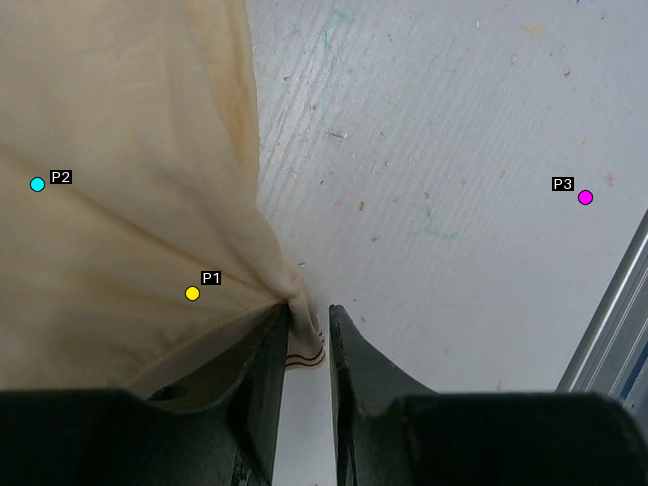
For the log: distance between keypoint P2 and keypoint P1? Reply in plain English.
The distance separating keypoint P2 and keypoint P1 is roughly 5.2 centimeters.
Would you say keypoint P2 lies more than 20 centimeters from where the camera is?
no
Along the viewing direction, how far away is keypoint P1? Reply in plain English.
Seen from the camera, keypoint P1 lies at a depth of 12.8 centimeters.
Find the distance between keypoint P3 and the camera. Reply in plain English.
Looking through the camera, keypoint P3 is about 21.5 centimeters away.
